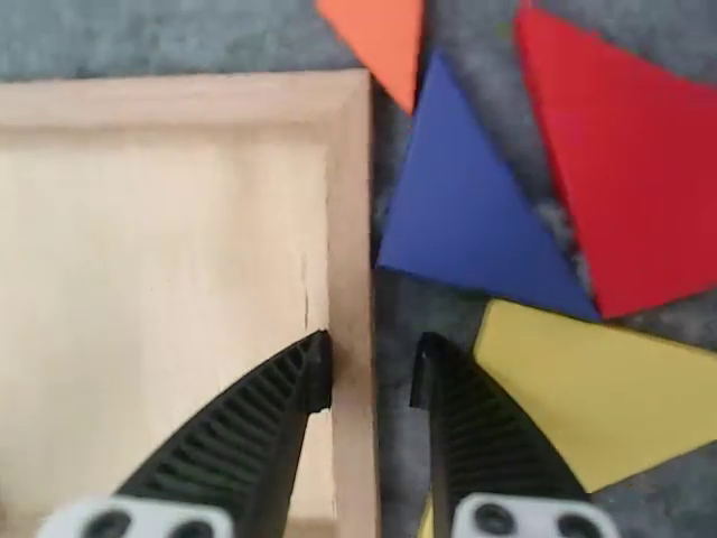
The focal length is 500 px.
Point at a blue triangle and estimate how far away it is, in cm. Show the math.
Location: (471, 214)
Edges: (387, 267), (519, 186)
Span in pixels = sqrt((519 - 387)^2 + (267 - 186)^2) = 155 px
Real span ≈ 3.3 cm
Distance from the camera = focal length * real span / span in pixels = 500 * 3.3 / 155 = 10.6 cm
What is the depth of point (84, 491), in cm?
14.1
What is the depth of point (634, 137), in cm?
10.3
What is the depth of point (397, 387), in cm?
12.5
